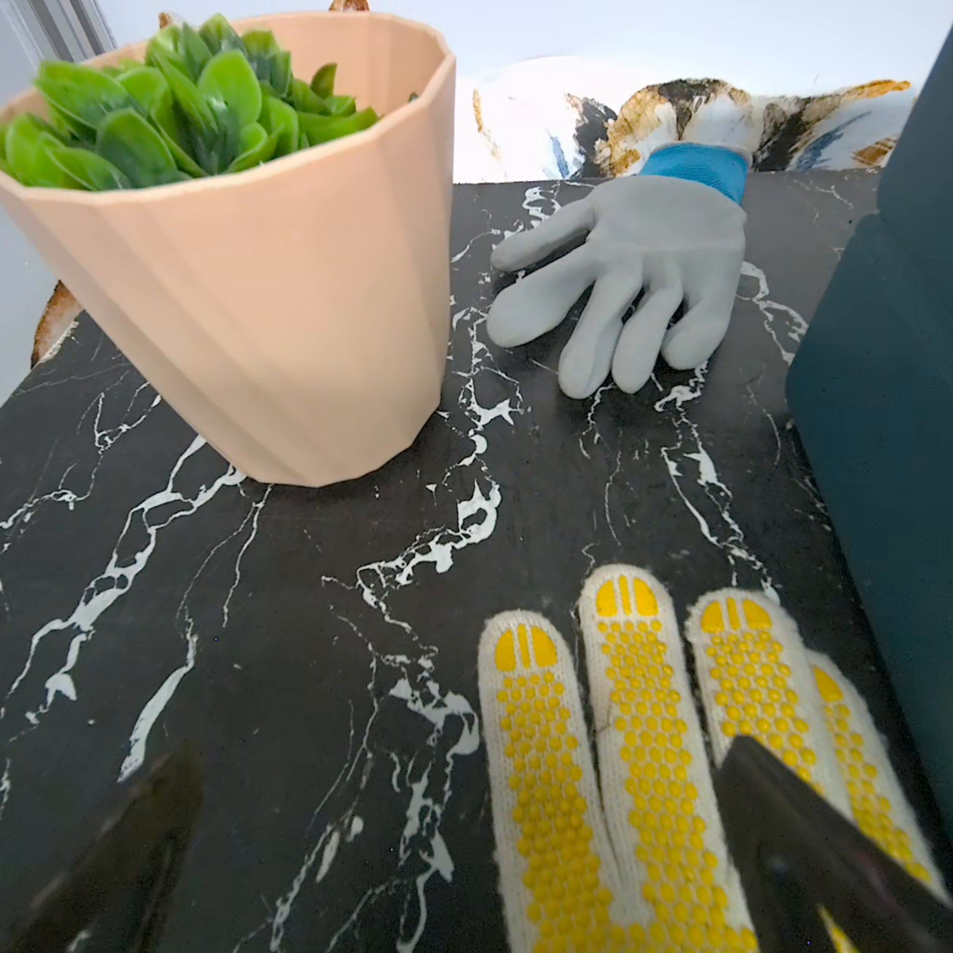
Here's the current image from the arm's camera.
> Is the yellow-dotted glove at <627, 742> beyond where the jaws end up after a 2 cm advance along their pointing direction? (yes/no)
yes
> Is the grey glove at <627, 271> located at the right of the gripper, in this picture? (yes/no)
yes
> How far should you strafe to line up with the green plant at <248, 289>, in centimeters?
5.4 cm left or so.
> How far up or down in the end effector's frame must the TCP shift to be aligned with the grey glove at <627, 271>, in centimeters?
For the arm to point straight at the grey glove at <627, 271>, its up/down shift in gripper coordinates is 5.1 cm up.
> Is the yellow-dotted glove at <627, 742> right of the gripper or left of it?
The yellow-dotted glove at <627, 742>? right.
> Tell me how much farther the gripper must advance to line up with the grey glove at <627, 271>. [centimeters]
20.3 cm along the approach axis.
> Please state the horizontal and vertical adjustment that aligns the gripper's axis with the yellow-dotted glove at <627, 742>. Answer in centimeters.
It's 4.5 cm right and 4.2 cm down in the gripper's frame.
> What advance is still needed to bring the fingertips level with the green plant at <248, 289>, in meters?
0.076 m more.
